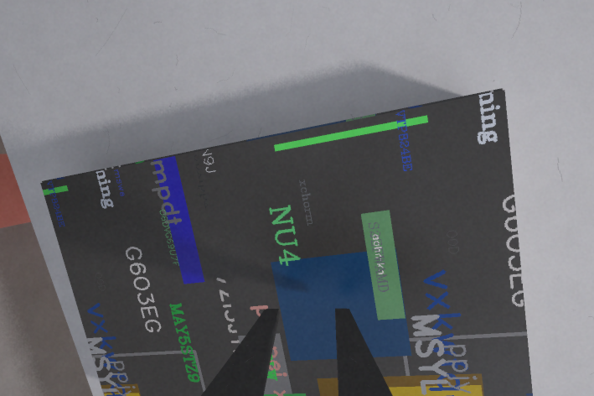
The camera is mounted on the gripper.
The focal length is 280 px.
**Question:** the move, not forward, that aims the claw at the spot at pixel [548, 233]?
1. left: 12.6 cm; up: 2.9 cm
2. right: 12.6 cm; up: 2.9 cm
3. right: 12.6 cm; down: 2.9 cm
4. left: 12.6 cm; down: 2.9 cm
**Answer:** 2

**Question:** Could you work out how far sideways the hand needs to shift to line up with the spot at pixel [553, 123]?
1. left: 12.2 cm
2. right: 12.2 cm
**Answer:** 2

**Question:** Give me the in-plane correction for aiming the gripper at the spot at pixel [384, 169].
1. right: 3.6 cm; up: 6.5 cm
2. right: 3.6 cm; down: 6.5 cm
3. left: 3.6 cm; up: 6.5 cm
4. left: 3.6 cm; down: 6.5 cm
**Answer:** 1

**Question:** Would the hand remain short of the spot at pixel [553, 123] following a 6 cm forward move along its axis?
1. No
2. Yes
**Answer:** 1

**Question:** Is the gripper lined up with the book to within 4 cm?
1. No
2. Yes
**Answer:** 2

